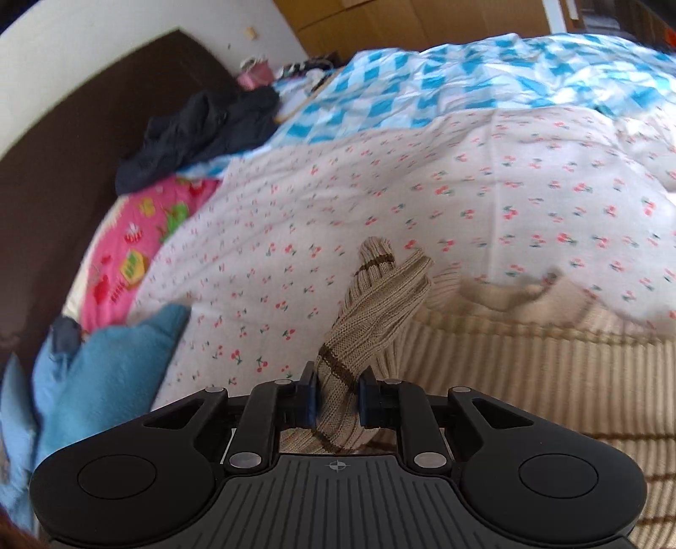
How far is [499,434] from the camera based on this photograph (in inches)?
2.46

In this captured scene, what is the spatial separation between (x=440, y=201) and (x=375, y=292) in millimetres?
230

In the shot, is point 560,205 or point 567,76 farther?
point 567,76

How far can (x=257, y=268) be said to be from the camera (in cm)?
40.7

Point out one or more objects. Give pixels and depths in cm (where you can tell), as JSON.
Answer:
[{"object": "blue checked quilt", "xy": [423, 76], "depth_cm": 59.7}, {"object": "teal knit garment", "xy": [106, 359], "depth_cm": 36.0}, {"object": "brown headboard", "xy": [64, 169]}, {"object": "pink blanket", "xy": [140, 237], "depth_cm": 56.3}, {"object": "sweater", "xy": [372, 304], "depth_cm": 13.2}]

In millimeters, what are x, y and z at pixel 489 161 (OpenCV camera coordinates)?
(175, -151, 312)

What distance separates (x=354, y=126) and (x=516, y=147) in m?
0.350

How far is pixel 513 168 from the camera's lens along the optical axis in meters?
0.295

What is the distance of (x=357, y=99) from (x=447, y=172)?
0.457 metres

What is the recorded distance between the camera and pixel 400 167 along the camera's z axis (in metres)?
0.398

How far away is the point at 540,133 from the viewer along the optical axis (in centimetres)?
28.7

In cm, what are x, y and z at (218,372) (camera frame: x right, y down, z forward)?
(-13.3, 8.9, 32.6)

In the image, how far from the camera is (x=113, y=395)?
321 millimetres

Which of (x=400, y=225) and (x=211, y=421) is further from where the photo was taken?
(x=400, y=225)

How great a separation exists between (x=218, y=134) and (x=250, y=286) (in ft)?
1.784

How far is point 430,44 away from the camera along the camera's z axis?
1470 mm

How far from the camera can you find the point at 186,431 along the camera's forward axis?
0.211 ft

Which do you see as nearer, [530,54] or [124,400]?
[124,400]
